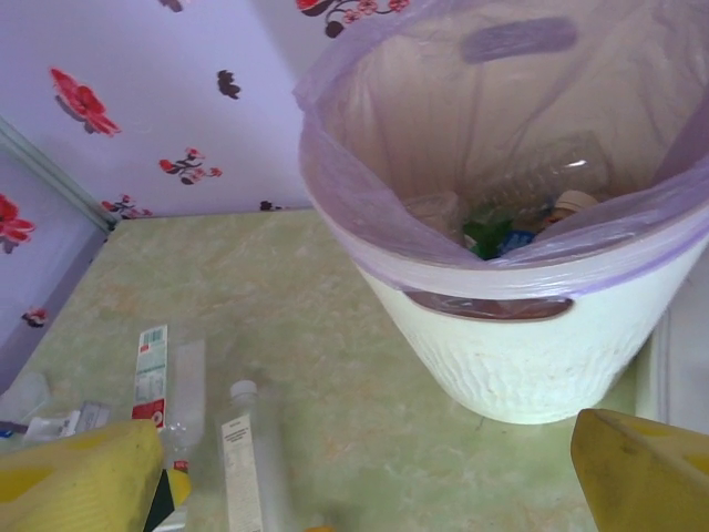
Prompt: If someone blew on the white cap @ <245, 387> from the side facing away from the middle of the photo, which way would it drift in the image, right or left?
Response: right

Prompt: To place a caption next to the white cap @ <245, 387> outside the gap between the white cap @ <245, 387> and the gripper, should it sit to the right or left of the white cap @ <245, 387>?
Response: left

